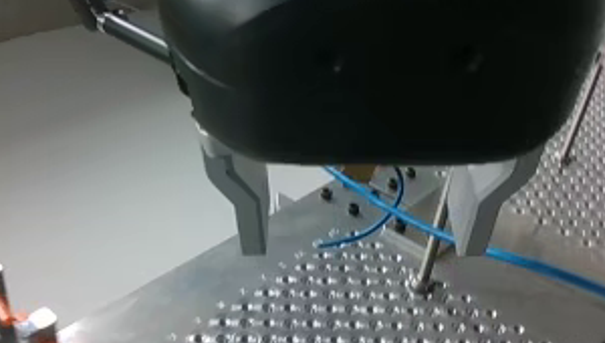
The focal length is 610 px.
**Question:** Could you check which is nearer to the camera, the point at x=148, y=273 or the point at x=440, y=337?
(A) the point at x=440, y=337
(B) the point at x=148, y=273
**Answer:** A

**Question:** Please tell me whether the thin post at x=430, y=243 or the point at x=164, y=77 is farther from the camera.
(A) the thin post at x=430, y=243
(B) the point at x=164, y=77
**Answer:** B

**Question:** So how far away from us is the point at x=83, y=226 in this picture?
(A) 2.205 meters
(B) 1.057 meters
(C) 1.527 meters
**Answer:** C

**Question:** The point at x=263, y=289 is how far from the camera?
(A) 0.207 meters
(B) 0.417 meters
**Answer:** B

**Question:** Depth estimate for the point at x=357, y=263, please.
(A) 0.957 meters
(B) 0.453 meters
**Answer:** B

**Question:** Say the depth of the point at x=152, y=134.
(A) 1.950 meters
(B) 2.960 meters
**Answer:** A

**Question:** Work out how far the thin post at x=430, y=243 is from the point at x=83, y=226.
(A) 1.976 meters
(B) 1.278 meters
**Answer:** B

